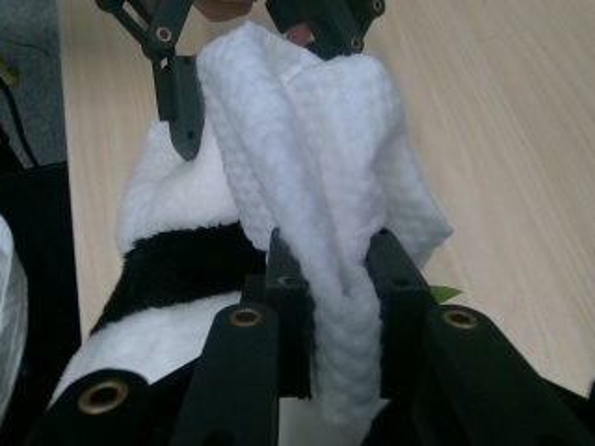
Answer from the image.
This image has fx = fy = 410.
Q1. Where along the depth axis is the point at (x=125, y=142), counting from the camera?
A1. 27.4 cm.

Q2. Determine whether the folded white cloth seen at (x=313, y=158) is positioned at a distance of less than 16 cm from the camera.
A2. Yes.

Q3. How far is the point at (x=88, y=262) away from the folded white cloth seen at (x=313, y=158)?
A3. 20.2 cm.

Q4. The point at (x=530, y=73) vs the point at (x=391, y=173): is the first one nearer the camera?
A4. No.

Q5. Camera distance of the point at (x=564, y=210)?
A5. 26.9 cm.

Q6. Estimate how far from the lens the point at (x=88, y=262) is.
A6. 24.1 cm.

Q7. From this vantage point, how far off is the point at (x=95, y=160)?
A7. 26.8 cm.

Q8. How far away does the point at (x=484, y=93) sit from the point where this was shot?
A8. 30.3 cm.

